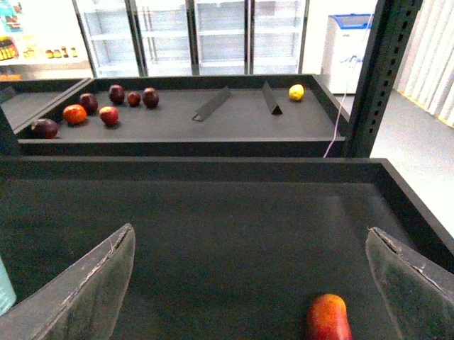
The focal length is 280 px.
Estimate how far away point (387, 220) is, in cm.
65.5
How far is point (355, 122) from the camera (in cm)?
73.1
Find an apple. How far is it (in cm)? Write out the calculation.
Pixel: (329, 318)
Endpoints: (307, 316), (347, 316)
Apparent size = 347 - 307 = 40 px
Actual size ≈ 6.0 cm
Depth = focal length × actual size / apparent size = 280 × 6.0 / 40 = 42.0 cm
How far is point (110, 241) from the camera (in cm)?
8.6
